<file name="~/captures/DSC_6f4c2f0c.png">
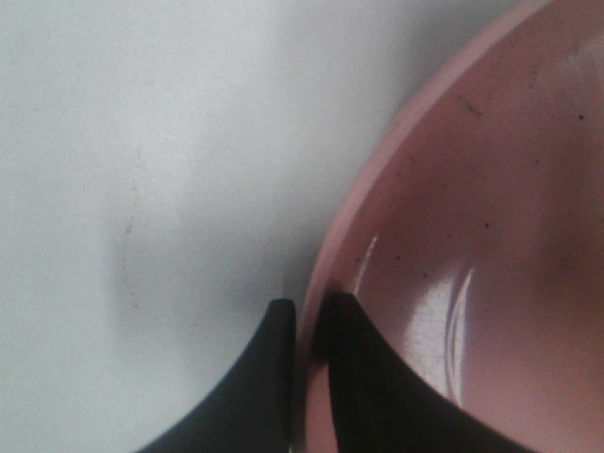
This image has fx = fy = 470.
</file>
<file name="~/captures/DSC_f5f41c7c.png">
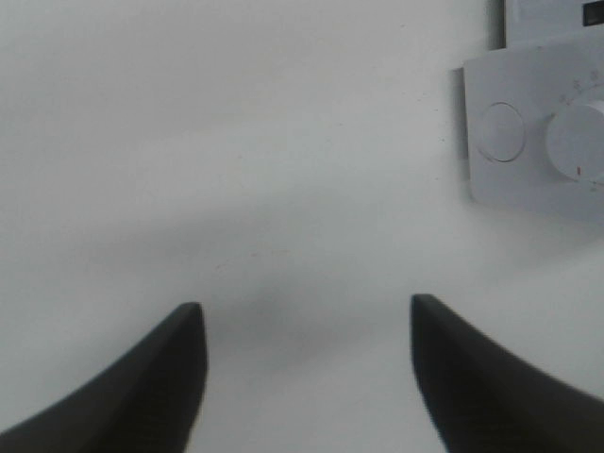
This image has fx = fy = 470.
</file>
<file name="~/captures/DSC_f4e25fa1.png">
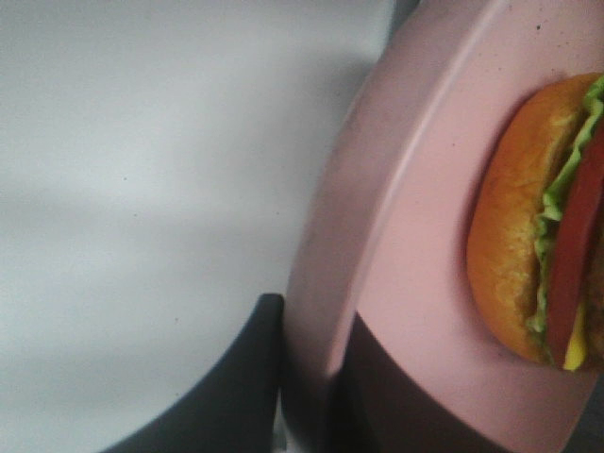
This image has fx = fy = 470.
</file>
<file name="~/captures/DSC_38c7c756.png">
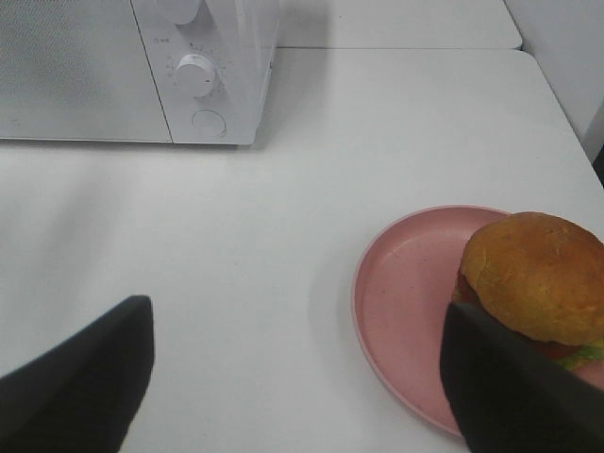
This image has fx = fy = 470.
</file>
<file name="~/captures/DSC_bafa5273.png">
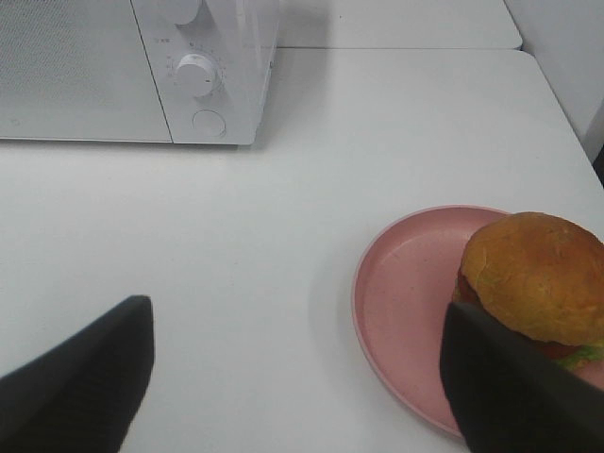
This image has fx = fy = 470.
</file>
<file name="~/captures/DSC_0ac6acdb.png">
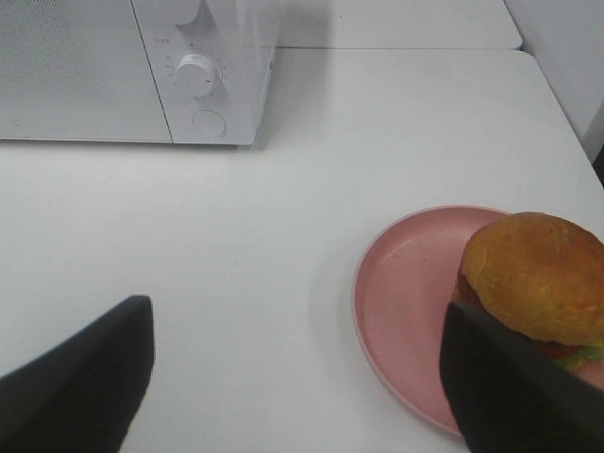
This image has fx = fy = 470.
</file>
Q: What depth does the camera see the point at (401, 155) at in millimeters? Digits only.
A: 524
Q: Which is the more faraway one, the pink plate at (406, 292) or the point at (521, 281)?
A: pink plate at (406, 292)
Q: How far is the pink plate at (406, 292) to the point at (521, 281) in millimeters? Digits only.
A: 120
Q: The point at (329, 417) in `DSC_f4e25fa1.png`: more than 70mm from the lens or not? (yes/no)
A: yes
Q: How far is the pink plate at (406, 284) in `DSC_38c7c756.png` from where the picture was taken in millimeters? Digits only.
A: 399
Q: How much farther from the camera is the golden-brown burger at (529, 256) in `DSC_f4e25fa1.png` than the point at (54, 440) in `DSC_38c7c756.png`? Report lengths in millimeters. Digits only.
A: 61
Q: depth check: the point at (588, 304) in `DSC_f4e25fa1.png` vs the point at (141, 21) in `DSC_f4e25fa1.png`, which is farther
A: point at (141, 21) in `DSC_f4e25fa1.png`
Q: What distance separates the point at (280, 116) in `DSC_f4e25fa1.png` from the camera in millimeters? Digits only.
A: 219
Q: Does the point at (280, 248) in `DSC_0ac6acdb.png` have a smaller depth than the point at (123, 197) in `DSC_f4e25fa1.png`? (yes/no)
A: no
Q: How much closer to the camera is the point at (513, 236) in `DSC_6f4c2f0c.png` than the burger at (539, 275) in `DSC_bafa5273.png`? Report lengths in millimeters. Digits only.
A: 160
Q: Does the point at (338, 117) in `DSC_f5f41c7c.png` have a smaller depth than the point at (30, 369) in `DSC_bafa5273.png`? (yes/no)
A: no
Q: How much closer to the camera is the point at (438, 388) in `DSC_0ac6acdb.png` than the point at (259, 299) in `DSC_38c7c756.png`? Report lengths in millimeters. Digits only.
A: 63
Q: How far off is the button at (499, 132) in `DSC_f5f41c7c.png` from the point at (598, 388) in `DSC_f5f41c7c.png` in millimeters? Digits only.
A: 303
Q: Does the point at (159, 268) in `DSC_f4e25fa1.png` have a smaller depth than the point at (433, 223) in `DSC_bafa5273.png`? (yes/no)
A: yes
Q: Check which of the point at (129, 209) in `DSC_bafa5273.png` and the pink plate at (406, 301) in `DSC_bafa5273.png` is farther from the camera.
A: point at (129, 209) in `DSC_bafa5273.png`
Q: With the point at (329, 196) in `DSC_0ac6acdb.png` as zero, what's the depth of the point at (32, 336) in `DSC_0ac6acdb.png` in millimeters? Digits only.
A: -98
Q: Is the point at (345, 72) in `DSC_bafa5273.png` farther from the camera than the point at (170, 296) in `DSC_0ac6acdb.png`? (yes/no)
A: yes
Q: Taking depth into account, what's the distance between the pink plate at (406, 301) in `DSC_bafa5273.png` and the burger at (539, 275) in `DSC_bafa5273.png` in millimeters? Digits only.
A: 127
